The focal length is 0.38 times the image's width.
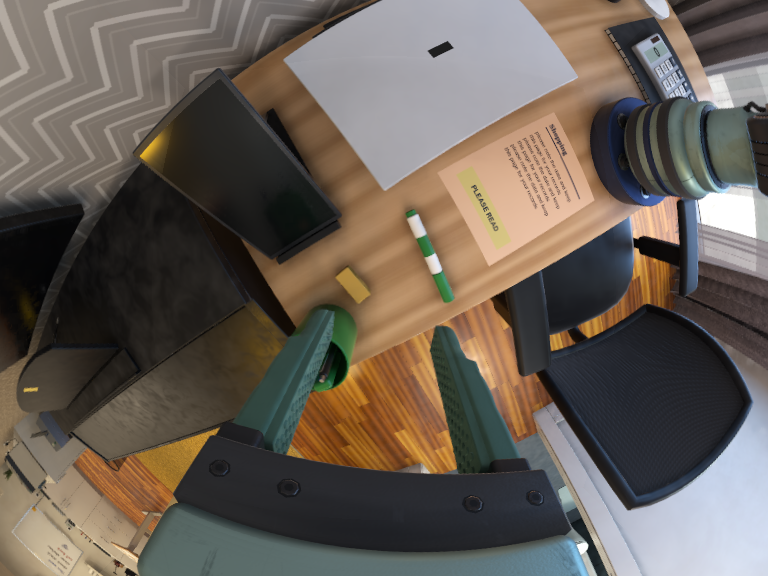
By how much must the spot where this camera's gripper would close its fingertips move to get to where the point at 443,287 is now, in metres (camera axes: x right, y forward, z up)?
(0.081, 0.226, 0.025)

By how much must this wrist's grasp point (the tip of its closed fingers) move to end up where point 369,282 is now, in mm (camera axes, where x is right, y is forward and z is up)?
(-20, 243, 32)

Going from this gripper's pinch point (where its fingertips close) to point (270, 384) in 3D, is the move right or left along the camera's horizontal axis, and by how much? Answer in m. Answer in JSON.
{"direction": "left", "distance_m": 0.038}

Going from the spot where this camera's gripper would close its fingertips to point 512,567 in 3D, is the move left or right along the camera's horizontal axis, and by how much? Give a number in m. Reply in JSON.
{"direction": "right", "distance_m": 0.023}

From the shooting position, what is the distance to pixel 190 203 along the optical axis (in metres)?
0.333

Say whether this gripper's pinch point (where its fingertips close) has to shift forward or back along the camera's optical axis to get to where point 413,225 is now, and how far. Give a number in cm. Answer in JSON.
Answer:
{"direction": "forward", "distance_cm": 20.4}

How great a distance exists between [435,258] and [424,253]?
0.016m

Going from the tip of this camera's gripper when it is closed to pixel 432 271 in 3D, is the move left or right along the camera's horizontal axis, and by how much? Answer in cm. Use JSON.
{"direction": "right", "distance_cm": 6.5}

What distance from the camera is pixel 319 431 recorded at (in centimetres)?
143.7

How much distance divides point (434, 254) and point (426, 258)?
12 millimetres

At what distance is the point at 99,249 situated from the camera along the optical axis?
34.8 cm

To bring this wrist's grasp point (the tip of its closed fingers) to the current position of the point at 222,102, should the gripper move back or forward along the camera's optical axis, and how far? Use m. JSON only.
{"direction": "forward", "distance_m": 0.030}

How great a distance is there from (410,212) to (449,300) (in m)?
0.130

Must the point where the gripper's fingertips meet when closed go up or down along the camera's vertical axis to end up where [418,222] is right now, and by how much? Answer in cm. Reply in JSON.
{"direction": "up", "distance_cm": 10.8}

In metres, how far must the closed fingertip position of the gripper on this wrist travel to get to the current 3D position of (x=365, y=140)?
0.226

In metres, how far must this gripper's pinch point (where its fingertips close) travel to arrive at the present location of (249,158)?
0.224

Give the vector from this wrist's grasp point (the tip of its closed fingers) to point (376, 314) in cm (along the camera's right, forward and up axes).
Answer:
(-1.0, 25.7, -1.3)

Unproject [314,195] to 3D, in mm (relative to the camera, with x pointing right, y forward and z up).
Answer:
(-82, 328, 108)

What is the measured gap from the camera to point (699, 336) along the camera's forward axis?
0.413 metres

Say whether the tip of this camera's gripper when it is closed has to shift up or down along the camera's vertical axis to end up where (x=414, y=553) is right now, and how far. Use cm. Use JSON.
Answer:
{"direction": "down", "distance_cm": 2.1}
